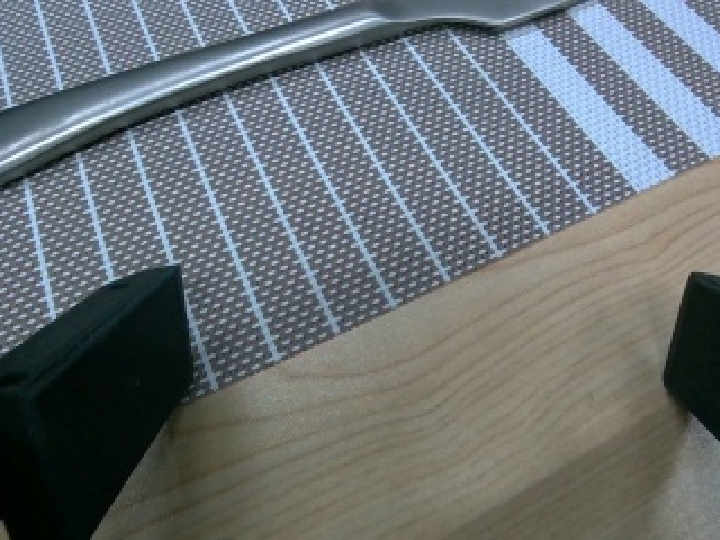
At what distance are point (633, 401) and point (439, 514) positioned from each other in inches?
1.69

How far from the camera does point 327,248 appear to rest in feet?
0.352

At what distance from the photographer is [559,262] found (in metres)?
0.104

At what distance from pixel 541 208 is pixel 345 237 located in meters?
0.045

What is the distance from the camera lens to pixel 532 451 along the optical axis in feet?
0.288

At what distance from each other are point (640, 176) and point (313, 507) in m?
0.103

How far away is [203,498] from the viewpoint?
86 mm

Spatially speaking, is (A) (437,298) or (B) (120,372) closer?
(B) (120,372)

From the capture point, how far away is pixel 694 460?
0.282 feet

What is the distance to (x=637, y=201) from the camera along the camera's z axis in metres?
0.110

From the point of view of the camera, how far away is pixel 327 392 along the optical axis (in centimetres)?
9.4

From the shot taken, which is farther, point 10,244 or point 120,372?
point 10,244

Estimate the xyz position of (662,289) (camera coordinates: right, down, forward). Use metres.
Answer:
(0.065, 0.004, 0.101)

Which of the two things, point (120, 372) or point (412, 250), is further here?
point (412, 250)

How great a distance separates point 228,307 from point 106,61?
0.084 metres

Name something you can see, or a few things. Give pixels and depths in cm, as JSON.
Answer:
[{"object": "striped placemat", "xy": [277, 212], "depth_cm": 11.2}, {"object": "knife", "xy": [185, 77], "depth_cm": 12.4}]

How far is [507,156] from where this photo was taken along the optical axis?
11.7 centimetres

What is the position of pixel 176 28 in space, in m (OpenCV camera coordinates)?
(-0.052, -0.069, 0.141)
